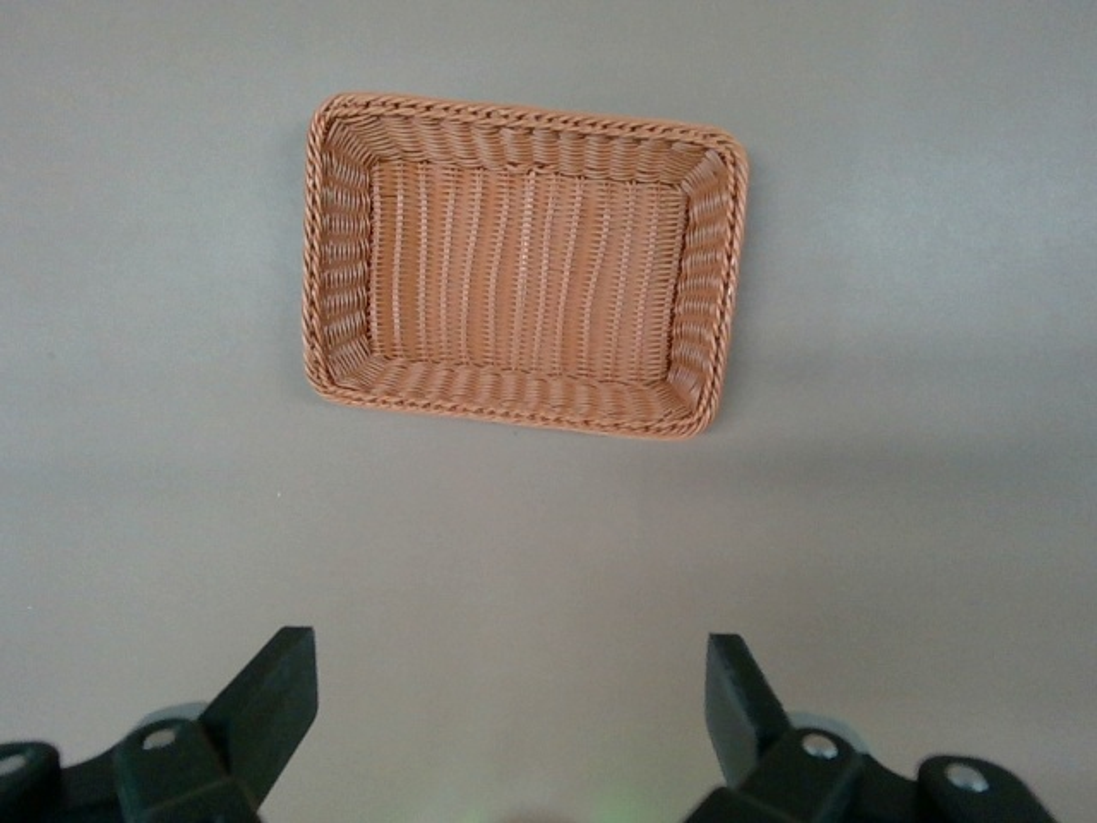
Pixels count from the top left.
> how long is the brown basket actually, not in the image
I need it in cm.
Around 34.4 centimeters long.
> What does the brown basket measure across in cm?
I'd put it at 24.4 centimeters.
